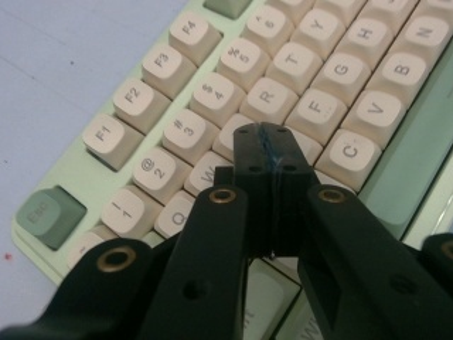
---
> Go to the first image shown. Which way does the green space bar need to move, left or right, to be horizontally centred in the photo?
Left
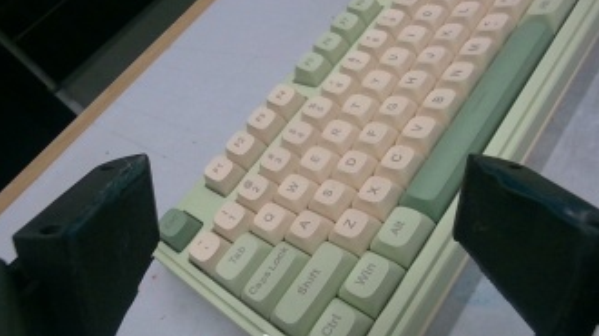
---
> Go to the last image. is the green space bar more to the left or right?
Right
